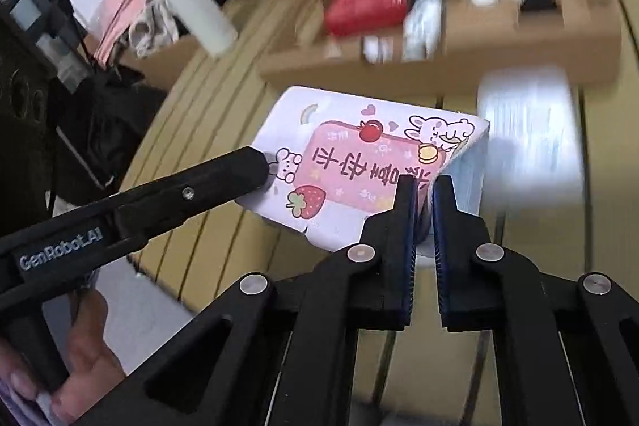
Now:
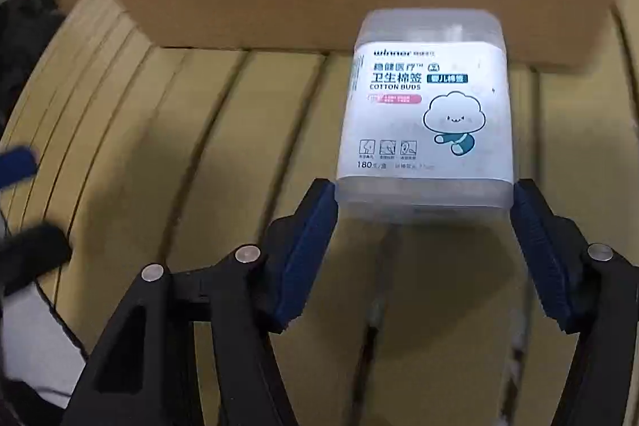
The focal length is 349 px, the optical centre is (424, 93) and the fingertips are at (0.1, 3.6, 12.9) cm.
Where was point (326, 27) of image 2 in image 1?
[436, 80]
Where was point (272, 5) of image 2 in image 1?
[397, 76]
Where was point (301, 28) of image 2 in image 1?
[418, 84]
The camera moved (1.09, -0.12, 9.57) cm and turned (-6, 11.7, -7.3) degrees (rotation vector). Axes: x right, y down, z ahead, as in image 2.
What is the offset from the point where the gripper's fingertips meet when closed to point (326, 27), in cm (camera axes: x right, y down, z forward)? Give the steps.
Same point in image 1: (436, 80)
Lens distortion: too large to triangulate
Estimated depth ≈ 17.4 cm
Right of the camera ≈ -5.1 cm
Down from the camera ≈ -3.4 cm
Offset = (right, down, depth) - fingertips = (-5.1, -3.4, 17.4) - (0.1, 3.6, 12.9) = (-5.2, -7.0, 4.5) cm
Between the fingers? no
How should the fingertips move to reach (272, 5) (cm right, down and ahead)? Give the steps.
Same point in image 1: (397, 76)
Lens distortion: too large to triangulate
Estimated depth ≈ 16.5 cm
Right of the camera ≈ -7.9 cm
Down from the camera ≈ -4.5 cm
Offset = (right, down, depth) - fingertips = (-7.9, -4.5, 16.5) - (0.1, 3.6, 12.9) = (-8.0, -8.1, 3.6) cm
Between the fingers? no
